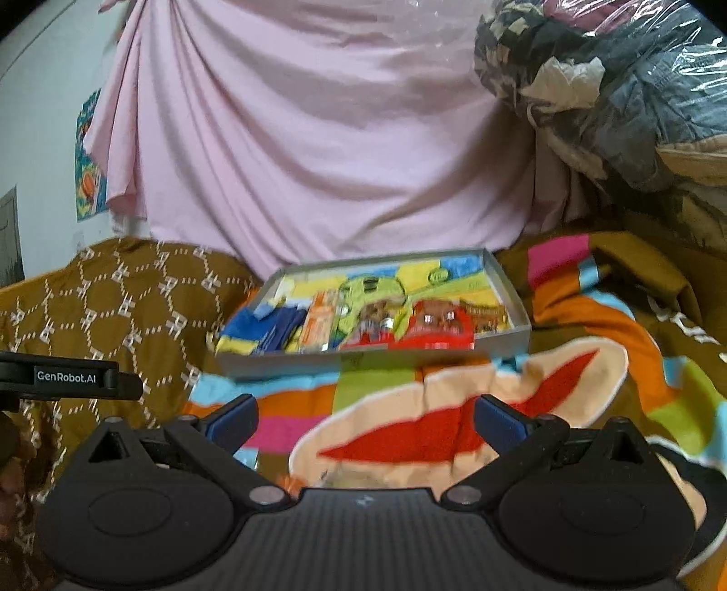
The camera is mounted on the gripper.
Is point (545, 230) more remote from the camera than the striped cartoon blanket at (454, 423)? Answer yes or no.
=> yes
Of point (237, 410) and the pink sheet at (317, 136), which lies nearer to the camera?
=> point (237, 410)
Point (435, 374) vs point (111, 330): is the first one nearer the camera? Answer yes or no.
=> yes
Estimate the distance between the camera and point (424, 406).
=> 31 cm
What is the distance between the camera and point (87, 279)?
=> 41 cm
the depth at point (420, 102)?
=> 51 cm
